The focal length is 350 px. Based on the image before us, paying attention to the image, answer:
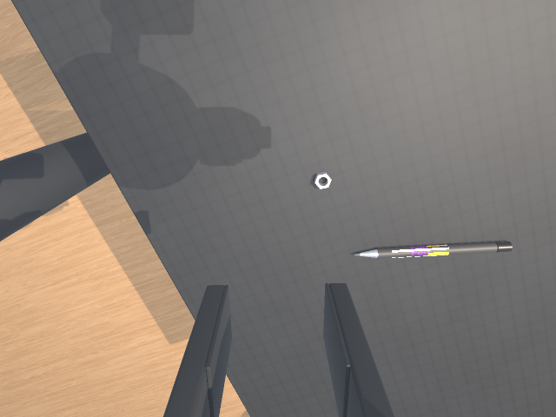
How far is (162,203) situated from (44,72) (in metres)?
1.049

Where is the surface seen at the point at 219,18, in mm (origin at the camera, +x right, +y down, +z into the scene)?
(-45, -146, 271)

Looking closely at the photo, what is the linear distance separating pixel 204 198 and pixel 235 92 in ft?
0.323

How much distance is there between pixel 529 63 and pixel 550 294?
0.232m

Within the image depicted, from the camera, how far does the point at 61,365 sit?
1.504m

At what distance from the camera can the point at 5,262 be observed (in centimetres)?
132.2

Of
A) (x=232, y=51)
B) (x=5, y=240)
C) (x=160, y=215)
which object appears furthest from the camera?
(x=5, y=240)

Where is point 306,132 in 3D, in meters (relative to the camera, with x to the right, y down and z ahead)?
(0.024, -0.065, 0.302)

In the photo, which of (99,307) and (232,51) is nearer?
(232,51)

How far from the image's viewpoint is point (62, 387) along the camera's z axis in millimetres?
1552

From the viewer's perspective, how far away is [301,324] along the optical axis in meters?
0.377

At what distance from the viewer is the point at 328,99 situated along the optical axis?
29.3cm

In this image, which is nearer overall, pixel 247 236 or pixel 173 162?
pixel 173 162

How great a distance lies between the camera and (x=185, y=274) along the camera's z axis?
0.354 metres

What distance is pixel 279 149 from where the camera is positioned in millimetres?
308

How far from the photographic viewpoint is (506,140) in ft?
1.000

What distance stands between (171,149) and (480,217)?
290mm
